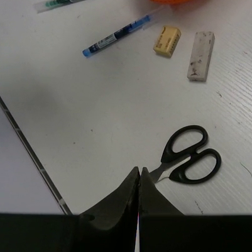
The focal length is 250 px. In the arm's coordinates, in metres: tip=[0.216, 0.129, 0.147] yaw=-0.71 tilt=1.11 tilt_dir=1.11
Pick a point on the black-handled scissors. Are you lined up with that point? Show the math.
Black-handled scissors: pixel (188, 153)
Where the gripper would land if it went straight down: (196, 179)
Offset right in the image ≈ -0.009 m
Offset up in the image ≈ 0.029 m
Image right, in the arm's axes = (cos(yaw), sin(yaw)) = (cos(-0.71), sin(-0.71)) = (0.758, -0.652)
Image up, in the arm's axes = (-sin(yaw), cos(yaw)) = (0.652, 0.758)
Move = offset right · image right + offset up · image up = -0.009 · (0.758, -0.652) + 0.029 · (0.652, 0.758) = (0.012, 0.028) m
Goal = tip + move = (0.216, 0.129) + (0.012, 0.028) = (0.228, 0.157) m
Distance to move = √(0.012² + 0.028²) = 0.030 m
Lined up (within 0.02 m)? 0.030 ≥ 0.02, so no
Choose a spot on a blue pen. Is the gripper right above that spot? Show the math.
Blue pen: pixel (117, 35)
Where the gripper would land if it went straight down: (196, 179)
Offset right in the image ≈ -0.104 m
Offset up in the image ≈ 0.197 m
Image right, in the arm's axes = (cos(yaw), sin(yaw)) = (cos(-0.71), sin(-0.71)) = (0.758, -0.652)
Image up, in the arm's axes = (-sin(yaw), cos(yaw)) = (0.652, 0.758)
Move = offset right · image right + offset up · image up = -0.104 · (0.758, -0.652) + 0.197 · (0.652, 0.758) = (0.050, 0.217) m
Goal = tip + move = (0.216, 0.129) + (0.050, 0.217) = (0.266, 0.346) m
Distance to move = √(0.050² + 0.217²) = 0.223 m
Lined up (within 0.02 m)? 0.223 ≥ 0.02, so no
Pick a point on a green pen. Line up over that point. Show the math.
Green pen: pixel (68, 0)
Where the gripper would land if it went straight down: (196, 179)
Offset right in the image ≈ -0.200 m
Offset up in the image ≈ 0.285 m
Image right, in the arm's axes = (cos(yaw), sin(yaw)) = (cos(-0.71), sin(-0.71)) = (0.758, -0.652)
Image up, in the arm's axes = (-sin(yaw), cos(yaw)) = (0.652, 0.758)
Move = offset right · image right + offset up · image up = -0.200 · (0.758, -0.652) + 0.285 · (0.652, 0.758) = (0.034, 0.346) m
Goal = tip + move = (0.216, 0.129) + (0.034, 0.346) = (0.250, 0.475) m
Distance to move = √(0.034² + 0.346²) = 0.348 m
Lined up already (within 0.02 m)? 0.348 ≥ 0.02, so no
